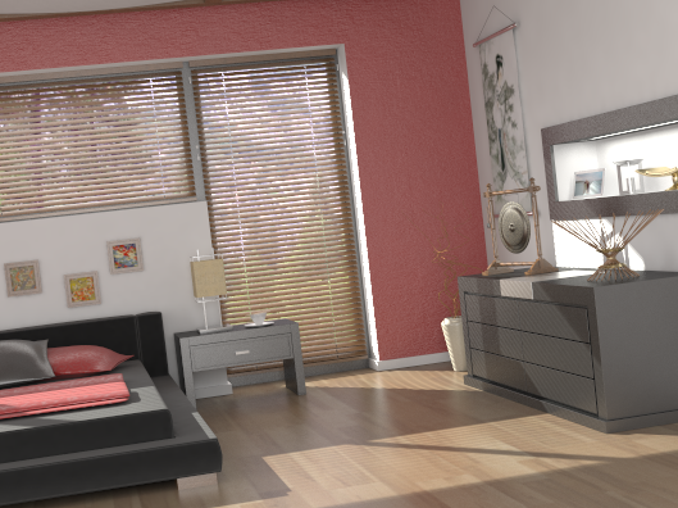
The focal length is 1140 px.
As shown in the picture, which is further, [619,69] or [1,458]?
[619,69]

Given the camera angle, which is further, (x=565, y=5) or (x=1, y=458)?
(x=565, y=5)

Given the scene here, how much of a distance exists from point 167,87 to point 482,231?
2.24 metres

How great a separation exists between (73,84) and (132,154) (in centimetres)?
57

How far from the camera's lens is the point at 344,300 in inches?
293

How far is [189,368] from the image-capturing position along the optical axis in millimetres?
6496

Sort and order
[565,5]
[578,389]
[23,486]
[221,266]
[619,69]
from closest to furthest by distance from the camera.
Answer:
[23,486]
[578,389]
[619,69]
[565,5]
[221,266]

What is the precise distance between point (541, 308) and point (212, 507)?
6.27ft

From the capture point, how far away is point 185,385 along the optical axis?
649 cm

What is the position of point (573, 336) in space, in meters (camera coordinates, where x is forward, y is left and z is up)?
(4.97, -1.02, -0.36)

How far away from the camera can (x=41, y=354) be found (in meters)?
6.11

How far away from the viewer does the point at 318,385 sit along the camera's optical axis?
6.96 meters

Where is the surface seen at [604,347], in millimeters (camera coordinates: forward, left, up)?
(4735, -1093, -384)

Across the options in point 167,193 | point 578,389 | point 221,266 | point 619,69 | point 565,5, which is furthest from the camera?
point 167,193

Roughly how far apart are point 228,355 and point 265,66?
6.43 feet

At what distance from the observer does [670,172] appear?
5.22m

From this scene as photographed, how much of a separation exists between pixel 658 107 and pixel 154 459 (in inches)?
106

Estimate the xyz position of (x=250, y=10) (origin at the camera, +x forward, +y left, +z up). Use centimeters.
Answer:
(712, 56, 152)

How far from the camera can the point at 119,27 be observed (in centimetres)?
693

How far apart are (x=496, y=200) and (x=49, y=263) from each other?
278 cm

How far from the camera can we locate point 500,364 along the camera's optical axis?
5.88m

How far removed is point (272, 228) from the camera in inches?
289
